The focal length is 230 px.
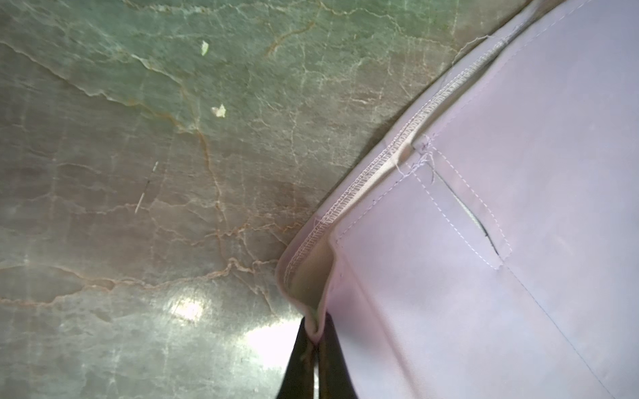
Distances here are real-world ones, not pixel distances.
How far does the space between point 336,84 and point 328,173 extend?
0.045 meters

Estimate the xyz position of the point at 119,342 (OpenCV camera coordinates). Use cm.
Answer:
(-9.7, 6.5, 11.0)

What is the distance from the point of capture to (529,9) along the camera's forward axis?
13.5cm

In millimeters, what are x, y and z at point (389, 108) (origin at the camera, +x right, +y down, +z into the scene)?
(39, -47, 127)

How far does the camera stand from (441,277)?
122 mm

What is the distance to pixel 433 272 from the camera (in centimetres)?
12.2

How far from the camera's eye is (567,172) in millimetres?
129

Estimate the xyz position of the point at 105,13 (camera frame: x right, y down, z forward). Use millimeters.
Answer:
(-99, -81, 103)

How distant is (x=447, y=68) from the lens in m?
0.130

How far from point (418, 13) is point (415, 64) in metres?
0.027

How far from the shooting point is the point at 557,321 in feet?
0.423

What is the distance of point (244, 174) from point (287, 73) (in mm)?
54

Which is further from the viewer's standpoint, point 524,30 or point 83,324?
point 524,30

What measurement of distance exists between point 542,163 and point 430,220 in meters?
0.070

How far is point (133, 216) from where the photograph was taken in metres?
0.108

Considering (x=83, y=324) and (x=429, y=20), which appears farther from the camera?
(x=429, y=20)

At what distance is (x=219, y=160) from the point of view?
0.114 meters

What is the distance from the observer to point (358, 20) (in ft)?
0.402

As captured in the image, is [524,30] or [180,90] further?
[524,30]

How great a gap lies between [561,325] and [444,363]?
0.071 meters

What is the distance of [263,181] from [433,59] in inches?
4.52
